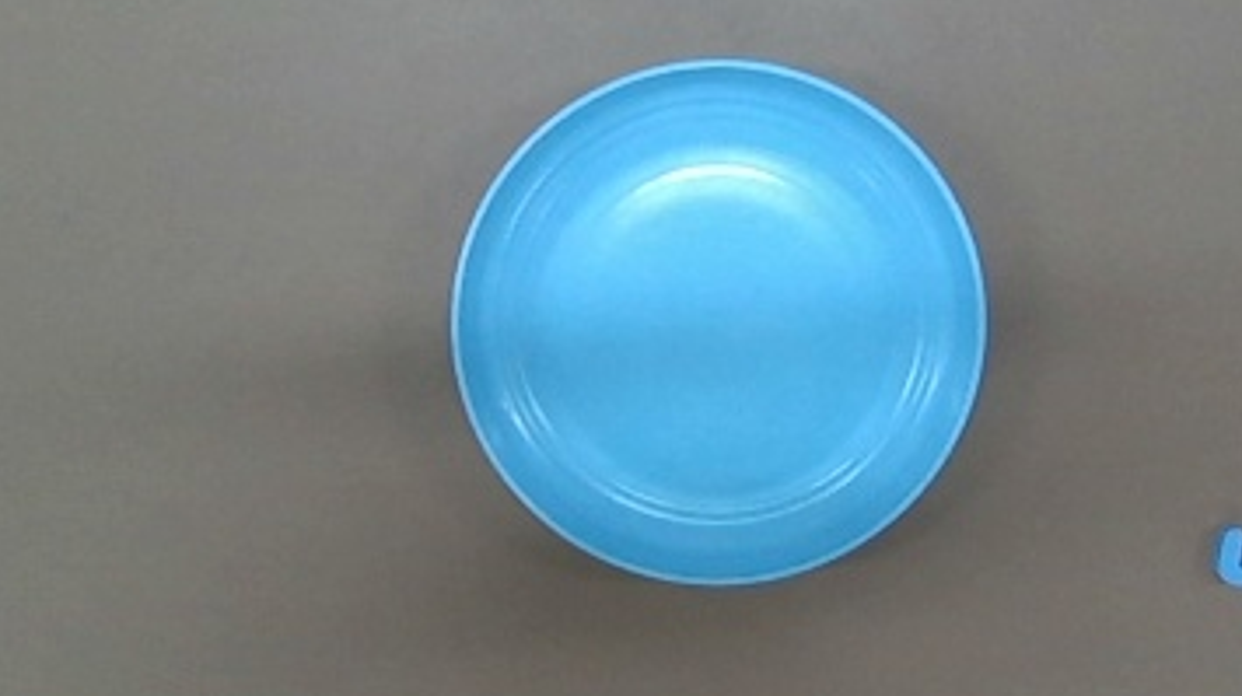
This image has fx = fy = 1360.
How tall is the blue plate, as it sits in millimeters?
It's 22 mm tall.
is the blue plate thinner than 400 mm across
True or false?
True.
